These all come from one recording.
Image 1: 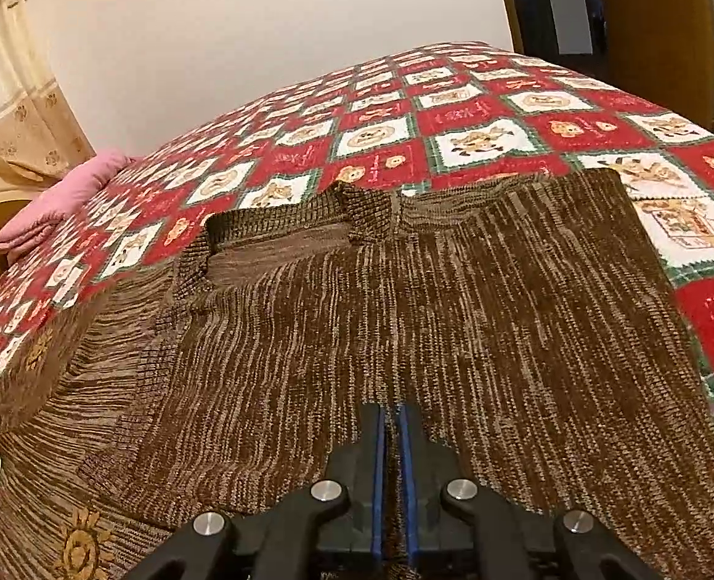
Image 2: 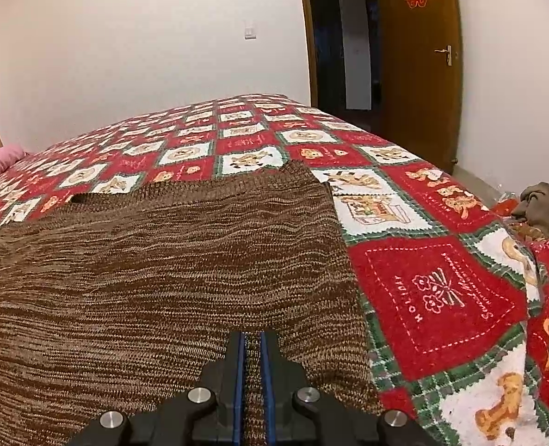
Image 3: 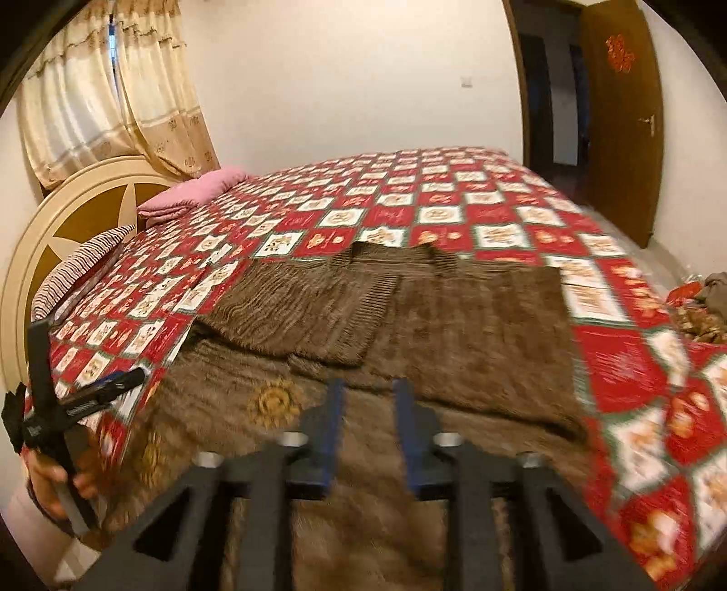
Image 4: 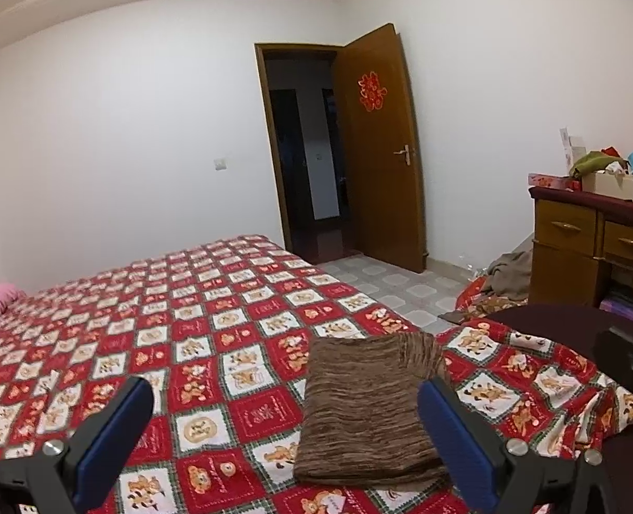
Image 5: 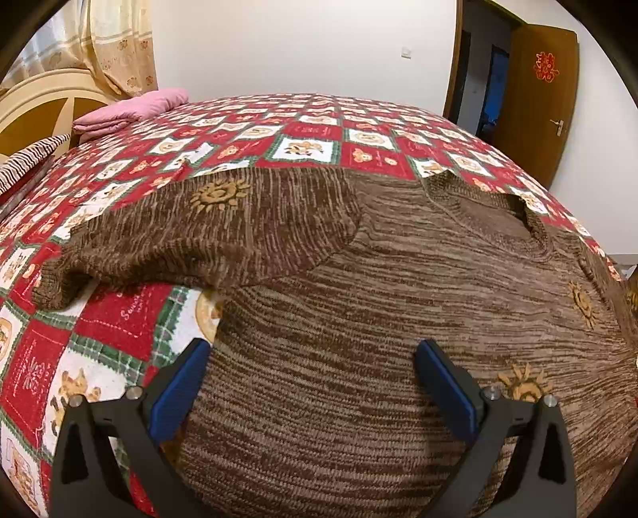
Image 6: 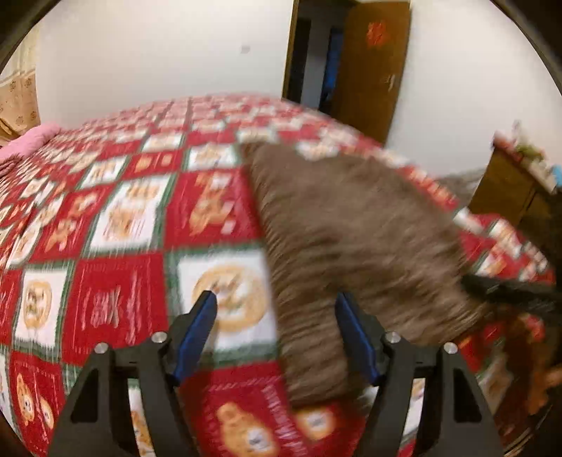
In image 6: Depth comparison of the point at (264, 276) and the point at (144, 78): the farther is the point at (144, 78).
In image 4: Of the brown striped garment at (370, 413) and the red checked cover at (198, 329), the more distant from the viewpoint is the red checked cover.
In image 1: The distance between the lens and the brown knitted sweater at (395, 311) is 14.5 centimeters.
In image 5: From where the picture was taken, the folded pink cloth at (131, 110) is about 63.8 centimeters away.
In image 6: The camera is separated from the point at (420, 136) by 148.0 centimeters.
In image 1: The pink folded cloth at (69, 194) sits 95.5 centimeters from the camera.
